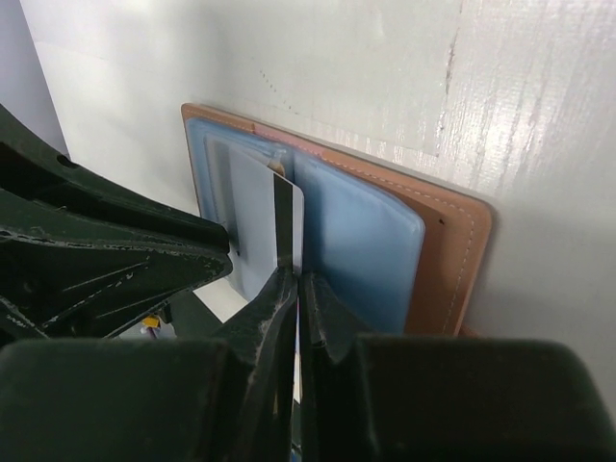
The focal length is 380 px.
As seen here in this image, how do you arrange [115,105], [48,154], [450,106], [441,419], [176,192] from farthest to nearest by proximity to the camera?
1. [115,105]
2. [176,192]
3. [48,154]
4. [450,106]
5. [441,419]

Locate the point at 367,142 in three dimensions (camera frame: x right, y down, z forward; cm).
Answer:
(1.9, -2.7, 11.8)

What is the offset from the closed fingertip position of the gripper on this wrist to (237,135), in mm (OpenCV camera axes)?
(-26, -58, 10)

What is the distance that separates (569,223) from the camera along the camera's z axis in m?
0.08

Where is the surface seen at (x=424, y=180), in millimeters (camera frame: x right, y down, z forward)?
(34, -13, 107)

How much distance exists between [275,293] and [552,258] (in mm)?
71

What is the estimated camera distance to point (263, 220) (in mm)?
161

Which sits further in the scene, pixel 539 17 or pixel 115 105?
pixel 115 105

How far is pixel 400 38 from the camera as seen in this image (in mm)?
98

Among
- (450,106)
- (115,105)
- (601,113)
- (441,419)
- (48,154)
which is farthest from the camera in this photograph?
(115,105)

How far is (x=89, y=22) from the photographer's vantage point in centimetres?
28.3

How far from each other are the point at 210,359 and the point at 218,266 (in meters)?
0.15

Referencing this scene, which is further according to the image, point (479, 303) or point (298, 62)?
point (298, 62)

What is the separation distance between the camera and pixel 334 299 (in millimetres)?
106

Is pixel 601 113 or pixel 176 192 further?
pixel 176 192

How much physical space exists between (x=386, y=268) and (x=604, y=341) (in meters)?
0.06

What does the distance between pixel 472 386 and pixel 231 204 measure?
16.1cm

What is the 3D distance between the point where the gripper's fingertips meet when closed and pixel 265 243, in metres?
0.03

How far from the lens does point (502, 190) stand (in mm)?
91

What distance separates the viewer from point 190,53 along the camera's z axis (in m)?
0.18

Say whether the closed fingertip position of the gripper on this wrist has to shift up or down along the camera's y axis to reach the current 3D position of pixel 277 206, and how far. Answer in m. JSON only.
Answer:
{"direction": "up", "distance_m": 0.027}

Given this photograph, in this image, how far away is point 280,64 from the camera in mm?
136

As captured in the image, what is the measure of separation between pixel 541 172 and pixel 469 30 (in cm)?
3.6

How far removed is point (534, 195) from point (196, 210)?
0.20 m

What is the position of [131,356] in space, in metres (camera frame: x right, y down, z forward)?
(-0.015, 0.011, 0.033)

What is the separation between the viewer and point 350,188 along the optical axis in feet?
0.40

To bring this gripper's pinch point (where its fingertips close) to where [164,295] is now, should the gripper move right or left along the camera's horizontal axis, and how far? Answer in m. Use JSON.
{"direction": "left", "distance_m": 0.064}
